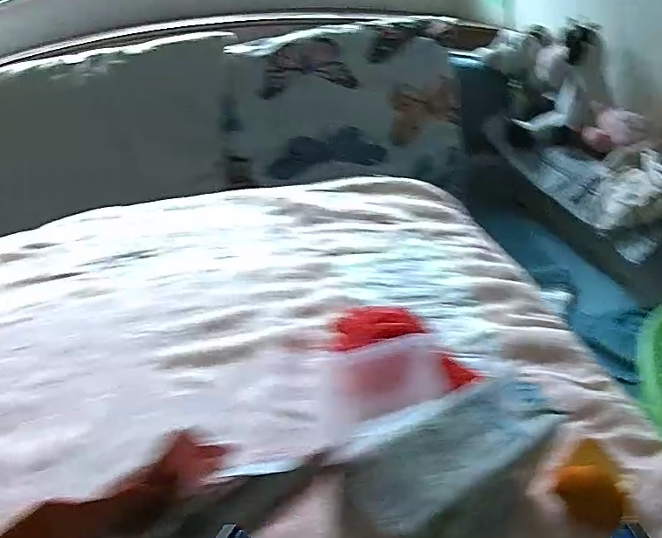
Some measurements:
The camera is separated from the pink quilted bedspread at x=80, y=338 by 0.365 metres.
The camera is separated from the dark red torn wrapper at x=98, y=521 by 0.157 metres.
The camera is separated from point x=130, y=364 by 0.339 metres.
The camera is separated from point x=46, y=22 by 1.540 metres.
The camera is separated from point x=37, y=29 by 1.539 metres.
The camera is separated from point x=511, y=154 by 1.307 metres.
